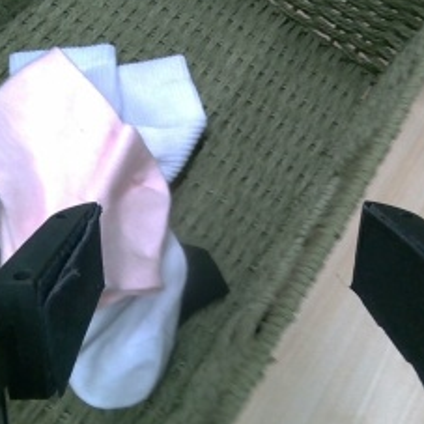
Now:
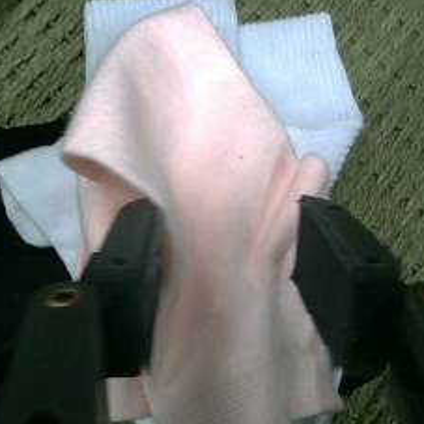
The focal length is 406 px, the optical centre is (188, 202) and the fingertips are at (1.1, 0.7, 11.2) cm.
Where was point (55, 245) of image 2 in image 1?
out of view
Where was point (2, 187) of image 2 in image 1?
out of view
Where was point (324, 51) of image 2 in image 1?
[180, 80]
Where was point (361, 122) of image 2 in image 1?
[205, 123]
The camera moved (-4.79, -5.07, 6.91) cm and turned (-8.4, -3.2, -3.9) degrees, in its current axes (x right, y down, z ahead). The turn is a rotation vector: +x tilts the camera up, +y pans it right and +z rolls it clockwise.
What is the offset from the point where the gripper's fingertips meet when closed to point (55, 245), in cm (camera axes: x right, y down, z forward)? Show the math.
In image 1: out of view, so can't triangulate
Estimated depth ≈ 15.5 cm
Right of the camera = (x − centre x) × depth / focal length = (55 − 188) × 15.5 / 406 = -5.1 cm
Down from the camera = (y − centre y) × depth / focal length = (245 − 202) × 15.5 / 406 = 1.6 cm
Offset = (right, down, depth) − fingertips = (-5.1, 1.6, 15.5) − (1.1, 0.7, 11.2) = (-6.2, 0.9, 4.3) cm
Would the fingertips close on that exact spot? no
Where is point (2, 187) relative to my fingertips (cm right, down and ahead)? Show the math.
In image 1: out of view, so can't triangulate
Estimated depth ≈ 15.8 cm
Right of the camera = (x − centre x) × depth / focal length = (2 − 188) × 15.8 / 406 = -7.2 cm
Down from the camera = (y − centre y) × depth / focal length = (187 − 202) × 15.8 / 406 = -0.6 cm
Offset = (right, down, depth) − fingertips = (-7.2, -0.6, 15.8) − (1.1, 0.7, 11.2) = (-8.3, -1.3, 4.6) cm
Would the fingertips close on that exact spot? no
